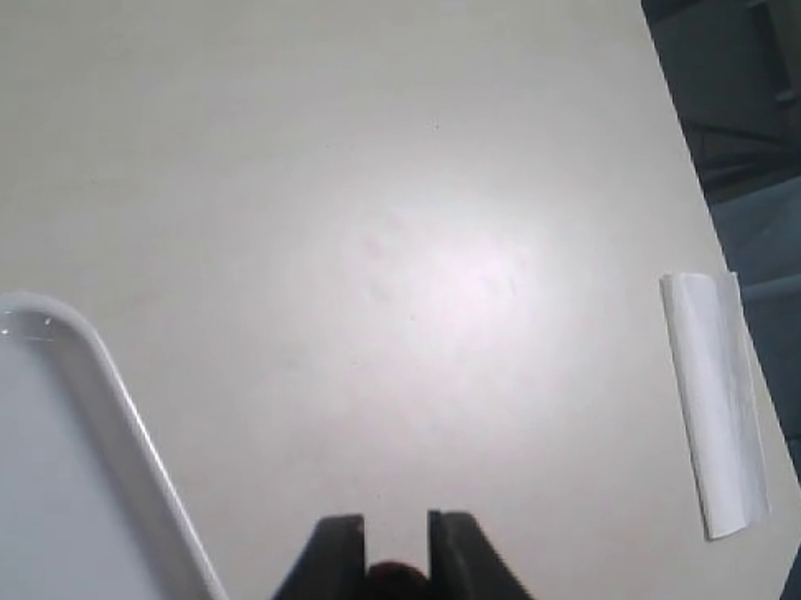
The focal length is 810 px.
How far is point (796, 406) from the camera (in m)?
1.905
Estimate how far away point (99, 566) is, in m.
0.303
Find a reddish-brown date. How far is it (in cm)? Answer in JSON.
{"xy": [396, 587], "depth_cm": 11.3}
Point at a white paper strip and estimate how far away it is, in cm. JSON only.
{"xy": [717, 404], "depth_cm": 75.8}
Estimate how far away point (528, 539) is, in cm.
51.3
